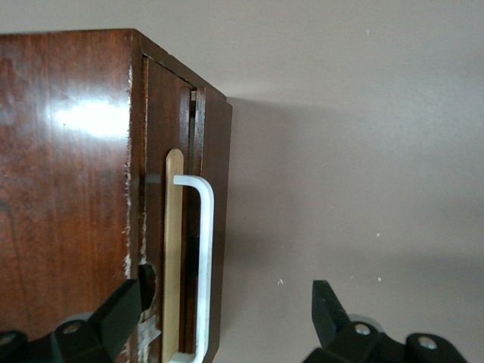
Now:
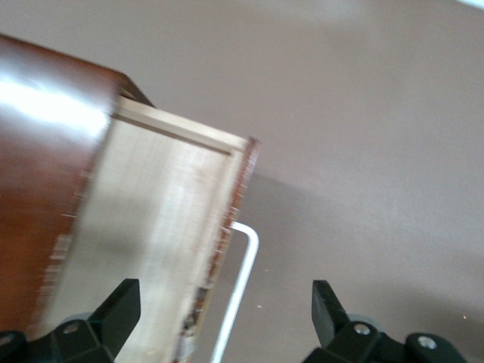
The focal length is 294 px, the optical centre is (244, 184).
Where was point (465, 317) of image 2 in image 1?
out of view
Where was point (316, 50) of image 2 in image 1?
out of view
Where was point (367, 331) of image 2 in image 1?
on the gripper
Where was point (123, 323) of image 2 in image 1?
on the gripper
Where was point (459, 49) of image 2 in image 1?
out of view
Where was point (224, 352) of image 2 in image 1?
hidden
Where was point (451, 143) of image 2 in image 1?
out of view
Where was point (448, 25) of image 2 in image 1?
out of view
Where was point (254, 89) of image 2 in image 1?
[309, 10]
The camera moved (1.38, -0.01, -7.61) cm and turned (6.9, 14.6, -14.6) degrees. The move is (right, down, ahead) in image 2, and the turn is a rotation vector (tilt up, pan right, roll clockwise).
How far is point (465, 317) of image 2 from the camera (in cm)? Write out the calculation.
Same point in image 1: out of view, so can't triangulate
Depth ≈ 45.0 cm
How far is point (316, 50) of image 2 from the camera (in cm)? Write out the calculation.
Same point in image 1: out of view, so can't triangulate
Depth ≈ 46.2 cm
